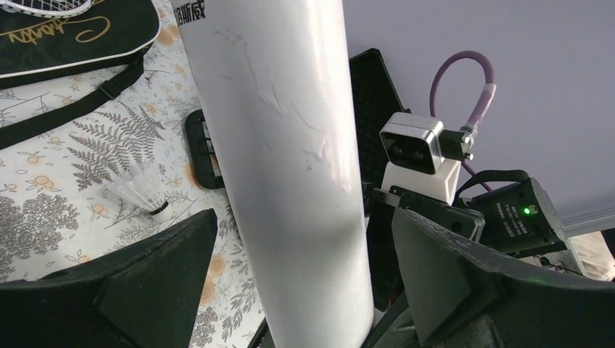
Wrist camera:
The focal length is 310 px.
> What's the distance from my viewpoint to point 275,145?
I'd estimate 11.9 cm.
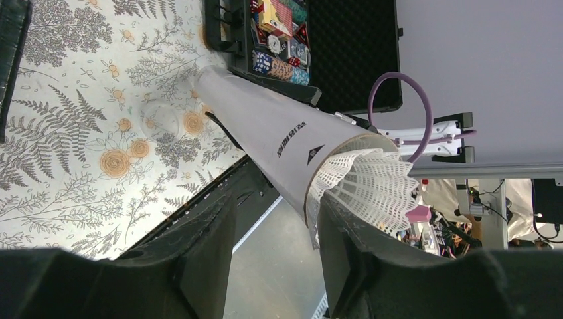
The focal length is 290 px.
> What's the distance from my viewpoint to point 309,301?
I'd estimate 74.1 cm.
